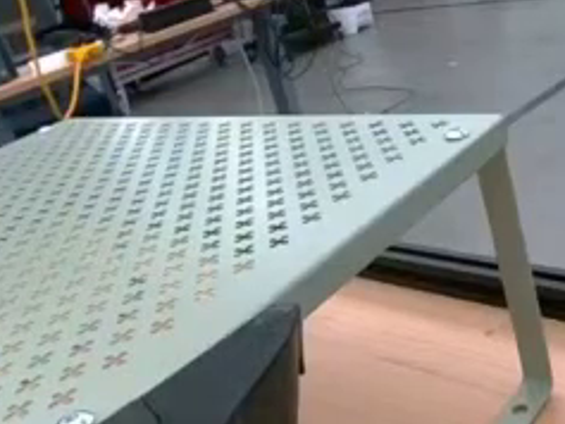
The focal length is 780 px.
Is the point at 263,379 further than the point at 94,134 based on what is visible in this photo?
No

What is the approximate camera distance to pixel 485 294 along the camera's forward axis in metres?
0.43

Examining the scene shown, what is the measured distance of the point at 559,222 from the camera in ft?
6.65

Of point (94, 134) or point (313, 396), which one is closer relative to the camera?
point (313, 396)

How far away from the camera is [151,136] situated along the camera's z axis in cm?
41.2

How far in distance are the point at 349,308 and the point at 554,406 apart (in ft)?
0.53

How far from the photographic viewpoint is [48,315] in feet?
0.82

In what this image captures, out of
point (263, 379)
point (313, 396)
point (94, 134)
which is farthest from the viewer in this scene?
point (94, 134)

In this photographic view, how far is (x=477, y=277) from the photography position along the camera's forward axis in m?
0.42

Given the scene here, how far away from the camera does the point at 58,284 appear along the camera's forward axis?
26.9 cm

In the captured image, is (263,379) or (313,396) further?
(313,396)

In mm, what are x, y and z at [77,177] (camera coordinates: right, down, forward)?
(-98, -17, 388)

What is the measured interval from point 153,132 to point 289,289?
0.23m

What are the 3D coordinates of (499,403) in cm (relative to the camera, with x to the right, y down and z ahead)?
(9.9, 8.8, 34.6)

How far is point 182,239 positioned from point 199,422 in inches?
8.08

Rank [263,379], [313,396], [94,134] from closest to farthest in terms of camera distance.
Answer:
[263,379], [313,396], [94,134]

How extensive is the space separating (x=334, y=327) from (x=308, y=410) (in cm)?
7.5

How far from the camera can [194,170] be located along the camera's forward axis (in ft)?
1.13

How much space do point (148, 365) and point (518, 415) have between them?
19.3 cm

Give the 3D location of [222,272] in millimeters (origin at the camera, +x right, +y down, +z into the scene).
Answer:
(-17, 18, 237)

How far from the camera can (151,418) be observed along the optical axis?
7.3 centimetres

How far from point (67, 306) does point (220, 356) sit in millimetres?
176

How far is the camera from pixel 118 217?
1.049 ft
